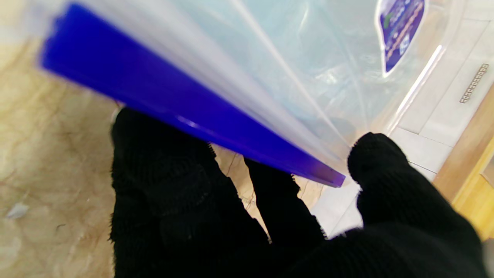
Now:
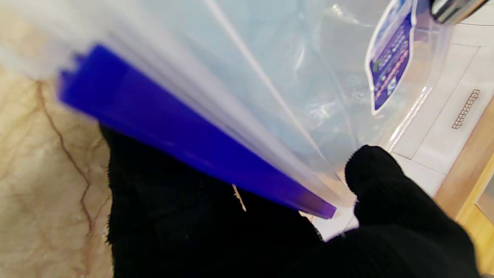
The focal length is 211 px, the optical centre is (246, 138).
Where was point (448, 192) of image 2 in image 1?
[454, 163]
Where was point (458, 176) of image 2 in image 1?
[465, 148]
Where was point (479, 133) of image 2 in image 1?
[487, 106]
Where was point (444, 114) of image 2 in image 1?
[453, 88]
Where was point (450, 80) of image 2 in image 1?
[459, 55]
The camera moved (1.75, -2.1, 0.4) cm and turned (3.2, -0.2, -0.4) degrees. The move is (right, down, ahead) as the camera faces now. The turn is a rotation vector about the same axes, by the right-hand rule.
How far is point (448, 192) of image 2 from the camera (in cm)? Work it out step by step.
In image 1: (454, 163)
Lens distortion: small
Corrected for the turn = (454, 163) rotated by (-3.2, 0.2, 0.4) degrees = (457, 177)
Disparity in y = 177 − 192 = -15 px
Pixels from centre = 177 − 138 = 39 px
Depth = (focal length × move down − pixels from centre × move ahead) / disparity = (211 × (-2.1) − 39 × 0.4) / (-15) = (-443.1 − 15.6) / (-15) = -458.7 / (-15) = 30.6 cm
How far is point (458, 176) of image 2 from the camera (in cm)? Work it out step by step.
In image 1: (465, 148)
Lens distortion: small
Corrected for the turn = (465, 148) rotated by (-3.2, 0.2, 0.4) degrees = (467, 161)
Disparity in y = 161 − 176 = -15 px
Pixels from centre = 161 − 138 = 23 px
Depth = (focal length × move down − pixels from centre × move ahead) / disparity = (211 × (-2.1) − 23 × 0.4) / (-15) = (-443.1 − 9.2) / (-15) = -452.3 / (-15) = 30.2 cm
